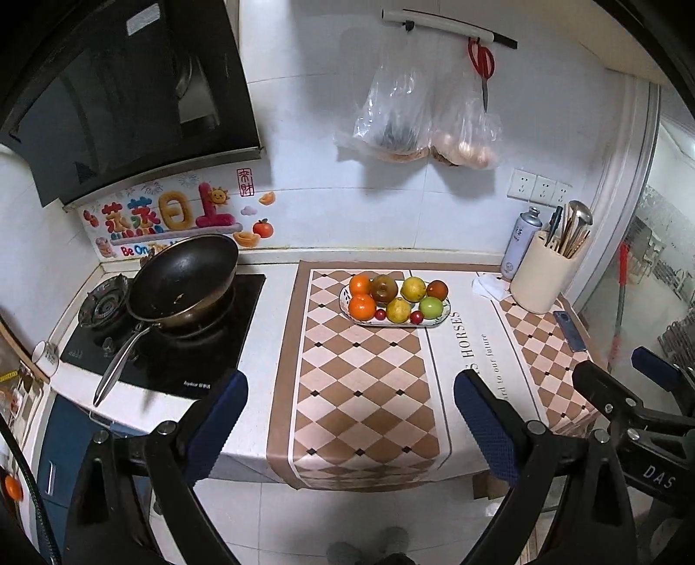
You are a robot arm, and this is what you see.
> What's the camera depth reading for pixel [451, 339]? In cm, please.
roughly 58.8 cm
> Find the spray can. Give the pixel, then the depth in cm.
[519, 243], 67.1 cm
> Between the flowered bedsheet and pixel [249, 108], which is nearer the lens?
not found
> What's the distance from my viewpoint to pixel [442, 168]? In cm, please.
roughly 60.3 cm
